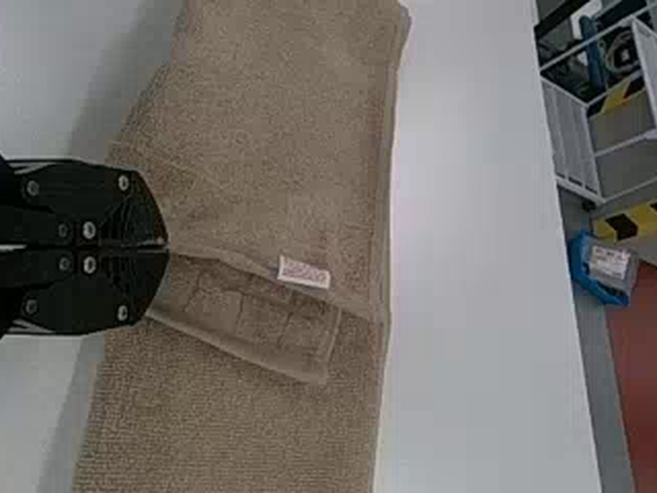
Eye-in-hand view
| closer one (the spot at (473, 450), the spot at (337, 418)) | The spot at (337, 418) |
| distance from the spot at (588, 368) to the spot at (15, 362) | 1.980m |
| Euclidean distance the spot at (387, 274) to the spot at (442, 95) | 0.206m |
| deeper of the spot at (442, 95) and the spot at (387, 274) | The spot at (442, 95) |
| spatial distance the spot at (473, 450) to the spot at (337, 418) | 0.121m |
